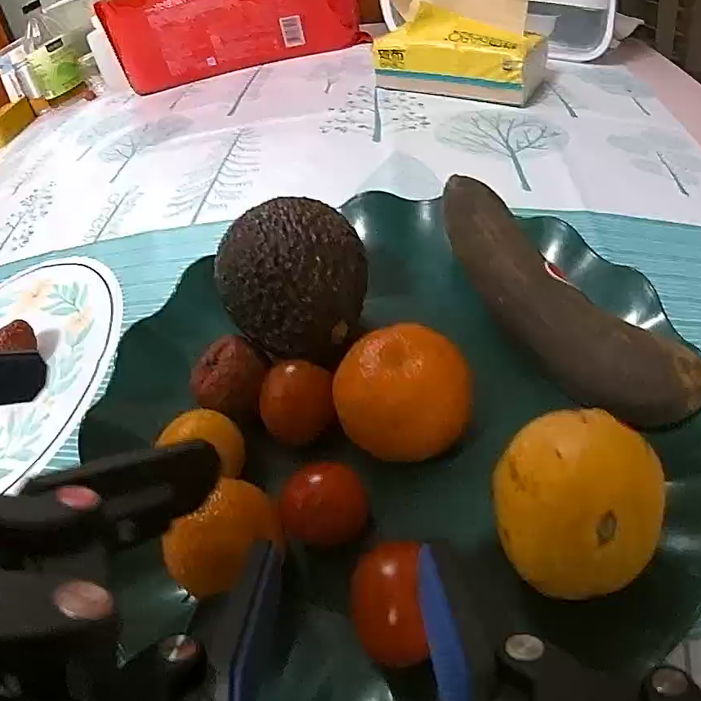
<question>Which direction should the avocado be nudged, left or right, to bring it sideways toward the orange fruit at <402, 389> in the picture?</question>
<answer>right</answer>
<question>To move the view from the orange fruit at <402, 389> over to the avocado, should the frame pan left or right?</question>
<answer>left</answer>
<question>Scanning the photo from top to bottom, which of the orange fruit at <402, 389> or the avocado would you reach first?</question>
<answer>the avocado</answer>
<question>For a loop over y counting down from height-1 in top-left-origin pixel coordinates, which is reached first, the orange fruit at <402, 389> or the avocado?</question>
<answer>the orange fruit</answer>
